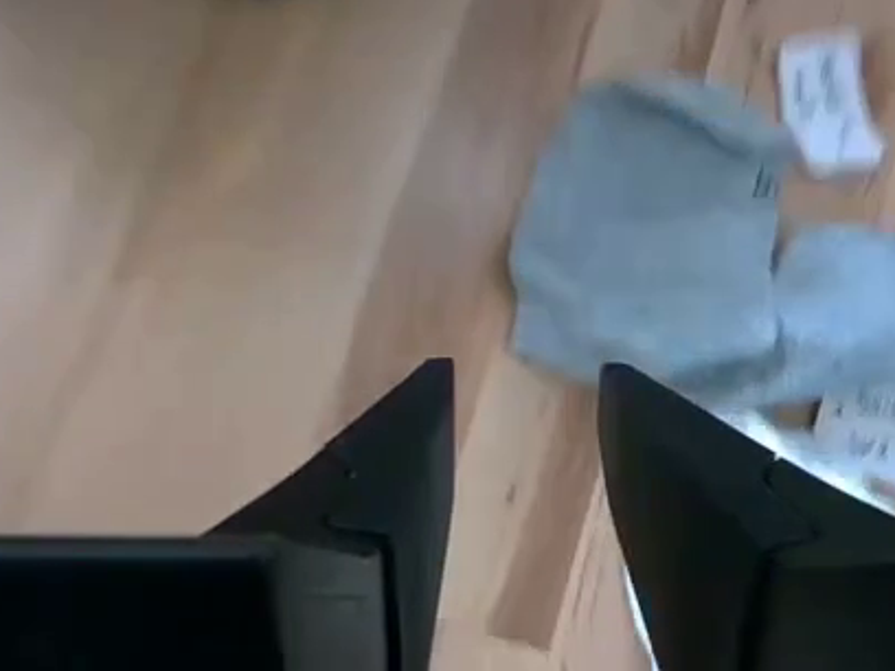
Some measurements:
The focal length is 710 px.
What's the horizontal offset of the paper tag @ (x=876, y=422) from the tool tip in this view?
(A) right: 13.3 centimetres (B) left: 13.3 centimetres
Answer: A
